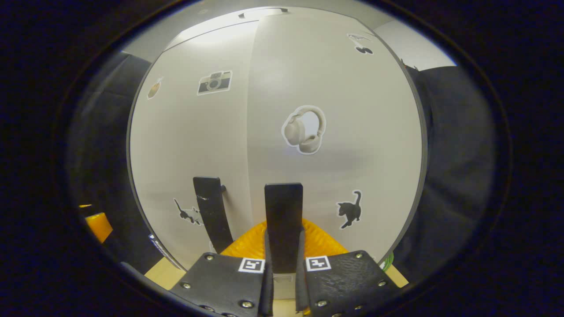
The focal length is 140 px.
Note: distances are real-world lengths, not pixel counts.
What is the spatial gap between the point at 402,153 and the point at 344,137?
0.088 m

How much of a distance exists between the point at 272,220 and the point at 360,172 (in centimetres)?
10.3

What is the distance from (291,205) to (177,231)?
0.659 ft

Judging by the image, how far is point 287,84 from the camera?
130 mm

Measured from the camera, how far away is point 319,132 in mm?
133

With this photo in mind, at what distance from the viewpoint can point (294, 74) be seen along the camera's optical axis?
12.9cm

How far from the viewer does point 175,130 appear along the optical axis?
0.456 ft

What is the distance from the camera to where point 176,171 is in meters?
0.143

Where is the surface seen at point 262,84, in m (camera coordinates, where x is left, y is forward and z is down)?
(0.022, 0.132, -0.095)

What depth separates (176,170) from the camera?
14.3 centimetres

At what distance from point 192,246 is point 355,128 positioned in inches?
11.64

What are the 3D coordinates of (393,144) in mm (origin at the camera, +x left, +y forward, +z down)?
(-131, 129, -23)

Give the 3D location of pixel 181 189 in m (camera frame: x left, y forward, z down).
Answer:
(0.129, 0.145, 0.039)

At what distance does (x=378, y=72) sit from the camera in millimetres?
121

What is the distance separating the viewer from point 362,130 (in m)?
0.130

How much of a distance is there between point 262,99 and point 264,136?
4.5cm

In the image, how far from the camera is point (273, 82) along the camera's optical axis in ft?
0.429

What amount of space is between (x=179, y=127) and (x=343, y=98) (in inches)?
7.71
